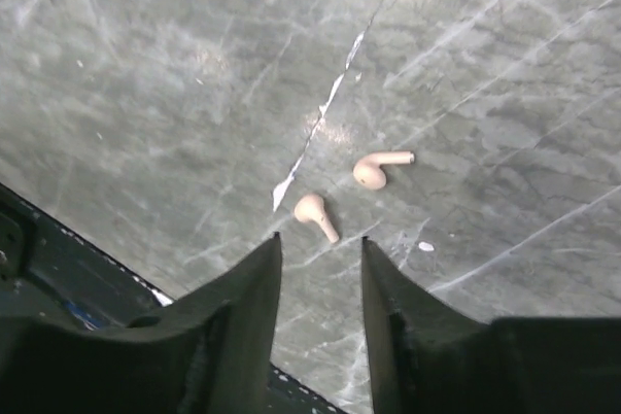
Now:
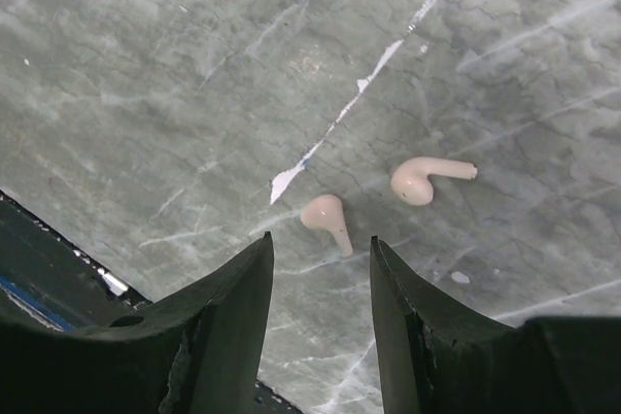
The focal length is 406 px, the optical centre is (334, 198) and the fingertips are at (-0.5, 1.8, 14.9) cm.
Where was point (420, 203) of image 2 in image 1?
[377, 187]
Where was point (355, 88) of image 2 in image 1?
[319, 112]
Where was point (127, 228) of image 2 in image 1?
[172, 250]
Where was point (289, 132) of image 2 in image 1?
[279, 152]
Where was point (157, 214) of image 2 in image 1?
[193, 235]
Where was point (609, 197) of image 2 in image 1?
[516, 159]
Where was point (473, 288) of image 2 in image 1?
[438, 254]
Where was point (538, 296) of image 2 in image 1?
[489, 251]
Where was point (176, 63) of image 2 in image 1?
[197, 118]
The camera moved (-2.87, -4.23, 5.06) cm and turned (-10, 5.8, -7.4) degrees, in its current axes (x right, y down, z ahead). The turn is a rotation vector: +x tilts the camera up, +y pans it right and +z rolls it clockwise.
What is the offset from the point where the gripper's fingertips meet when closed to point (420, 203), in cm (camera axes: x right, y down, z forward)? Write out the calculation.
Same point in image 1: (377, 187)
Lens distortion: small
With the camera's turn undone = (377, 187) rotated by (10, -5.8, 7.4) degrees = (342, 119)
Parallax in y = 119 - 203 = -84 px
Pixels from centre = 119 - 198 = -79 px
Depth = (focal length * move down - pixels from centre * move ahead) / parallax = (406 * (-4.23) - (-79) * 5.06) / (-84) = (-1717.38 - (-399.74)) / (-84) = -1317.64 / (-84) = 15.7 cm
Right of the camera = (x - centre x) * depth / focal length = (420 - 334) * 15.7 / 406 = 3.3 cm
Down from the camera = (y - centre y) * depth / focal length = (203 - 198) * 15.7 / 406 = 0.2 cm
Offset = (right, down, depth) - fingertips = (3.3, 0.2, 15.7) - (-0.5, 1.8, 14.9) = (3.8, -1.6, 0.8) cm
Between the fingers? no
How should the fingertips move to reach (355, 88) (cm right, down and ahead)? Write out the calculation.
Same point in image 1: (319, 112)
Lens distortion: small
With the camera's turn undone = (319, 112) rotated by (10, -5.8, 7.4) degrees = (292, 29)
Parallax in x = 292 - 355 = -63 px
Pixels from centre = 292 - 334 = -42 px
Depth = (focal length * move right - pixels from centre * move ahead) / parallax = (406 * (-2.87) - (-42) * 5.06) / (-63) = (-1165.22 - (-212.52)) / (-63) = -952.7 / (-63) = 15.1 cm
Right of the camera = (x - centre x) * depth / focal length = (355 - 334) * 15.1 / 406 = 0.8 cm
Down from the camera = (y - centre y) * depth / focal length = (88 - 198) * 15.1 / 406 = -4.1 cm
Offset = (right, down, depth) - fingertips = (0.8, -4.1, 15.1) - (-0.5, 1.8, 14.9) = (1.3, -5.9, 0.2) cm
Between the fingers? no
